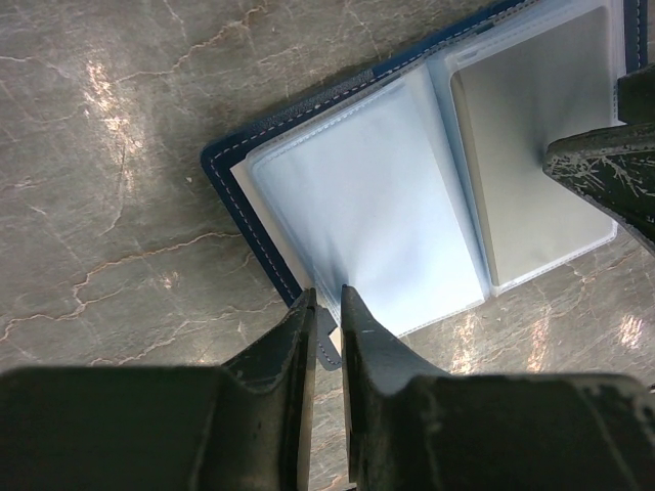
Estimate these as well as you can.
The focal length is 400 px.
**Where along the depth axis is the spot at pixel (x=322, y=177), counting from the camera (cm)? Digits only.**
13.0

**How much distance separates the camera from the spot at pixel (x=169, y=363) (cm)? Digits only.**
15.0

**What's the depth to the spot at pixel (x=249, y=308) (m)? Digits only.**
0.149

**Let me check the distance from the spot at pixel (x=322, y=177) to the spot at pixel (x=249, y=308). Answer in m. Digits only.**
0.057

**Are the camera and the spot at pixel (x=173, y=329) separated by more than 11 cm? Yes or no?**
Yes.

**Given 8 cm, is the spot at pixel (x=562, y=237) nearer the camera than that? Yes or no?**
No.

